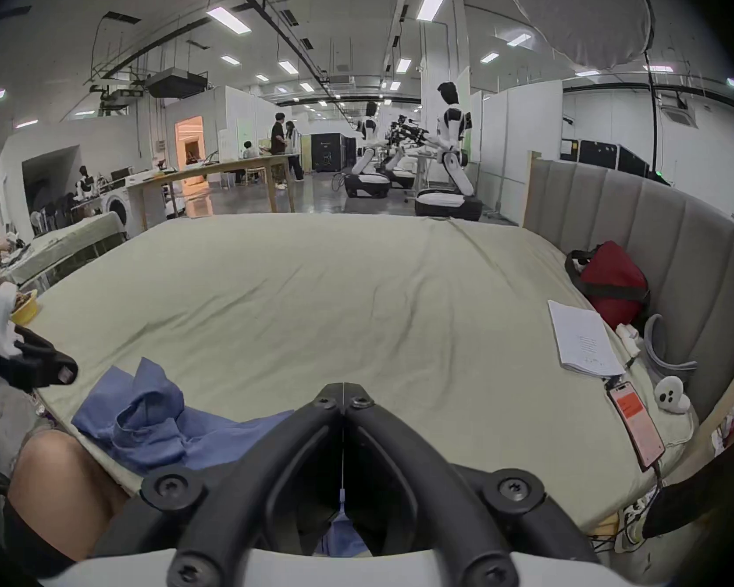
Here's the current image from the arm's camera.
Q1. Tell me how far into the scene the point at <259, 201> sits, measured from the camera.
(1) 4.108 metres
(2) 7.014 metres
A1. 1

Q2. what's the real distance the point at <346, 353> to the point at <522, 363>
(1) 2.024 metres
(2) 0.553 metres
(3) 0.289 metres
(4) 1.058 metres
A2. 3

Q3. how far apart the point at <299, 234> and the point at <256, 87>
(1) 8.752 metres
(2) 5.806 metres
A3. 1

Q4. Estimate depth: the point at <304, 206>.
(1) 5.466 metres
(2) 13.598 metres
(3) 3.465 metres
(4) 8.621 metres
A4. 3

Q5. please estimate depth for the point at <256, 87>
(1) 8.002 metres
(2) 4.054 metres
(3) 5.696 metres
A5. 3

